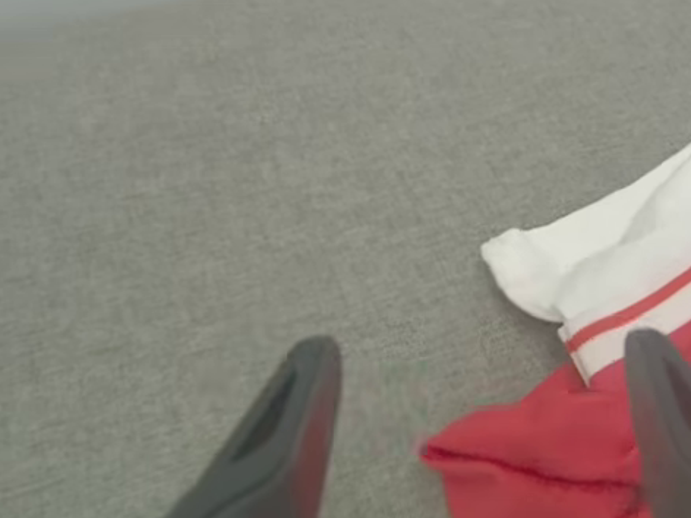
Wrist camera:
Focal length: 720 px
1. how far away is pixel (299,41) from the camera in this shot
Roughly 323 millimeters
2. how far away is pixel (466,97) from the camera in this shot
Roughly 289 millimeters
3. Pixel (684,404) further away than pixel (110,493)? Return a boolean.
False
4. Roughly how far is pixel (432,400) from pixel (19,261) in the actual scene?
Roughly 138 millimeters
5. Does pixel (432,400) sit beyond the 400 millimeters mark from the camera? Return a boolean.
False
